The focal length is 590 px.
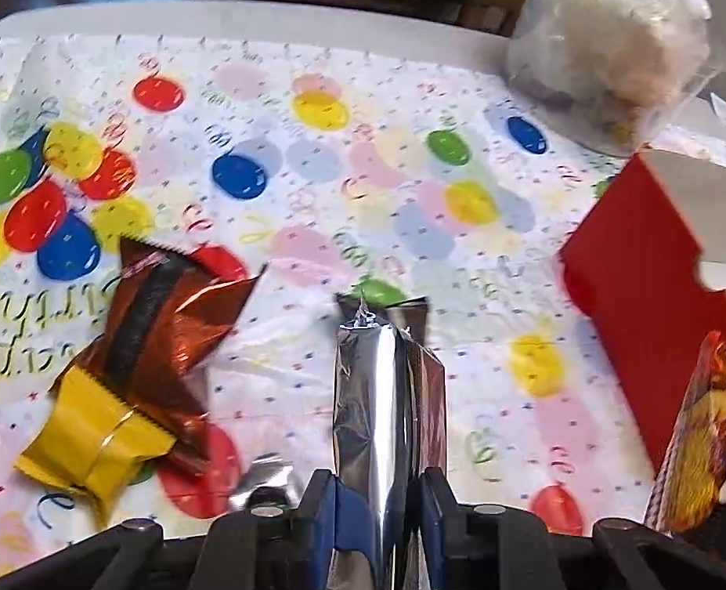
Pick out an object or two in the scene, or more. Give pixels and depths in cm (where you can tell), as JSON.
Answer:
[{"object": "yellow packet", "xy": [92, 449], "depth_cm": 22.4}, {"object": "red box", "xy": [632, 283], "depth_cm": 36.0}, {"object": "balloon tablecloth", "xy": [304, 150], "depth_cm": 41.9}, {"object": "clear plastic bag", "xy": [610, 48]}, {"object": "brown foil packet", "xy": [163, 331], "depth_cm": 24.5}, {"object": "silver foil snack packet", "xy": [376, 416], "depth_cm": 14.9}]

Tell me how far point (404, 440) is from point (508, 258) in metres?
0.28

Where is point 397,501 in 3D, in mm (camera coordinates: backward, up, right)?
(-138, -51, 8)

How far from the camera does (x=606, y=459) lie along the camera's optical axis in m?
0.33

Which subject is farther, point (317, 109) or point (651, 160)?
point (317, 109)

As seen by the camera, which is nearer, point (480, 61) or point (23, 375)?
point (23, 375)

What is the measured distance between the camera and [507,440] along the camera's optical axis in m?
0.32

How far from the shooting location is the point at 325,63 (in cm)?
50.3

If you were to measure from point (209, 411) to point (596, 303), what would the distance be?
0.27 metres

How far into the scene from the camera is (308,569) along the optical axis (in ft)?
0.31

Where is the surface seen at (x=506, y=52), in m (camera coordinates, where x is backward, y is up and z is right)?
(-0.624, 0.281, 0.162)

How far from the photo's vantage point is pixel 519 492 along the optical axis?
0.30 meters

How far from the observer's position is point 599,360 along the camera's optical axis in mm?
376

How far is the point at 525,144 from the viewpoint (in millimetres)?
510

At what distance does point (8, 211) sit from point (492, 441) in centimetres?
32.4

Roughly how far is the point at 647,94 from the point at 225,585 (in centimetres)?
56.9

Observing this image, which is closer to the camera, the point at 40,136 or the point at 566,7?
the point at 40,136

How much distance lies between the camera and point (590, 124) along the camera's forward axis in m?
0.54
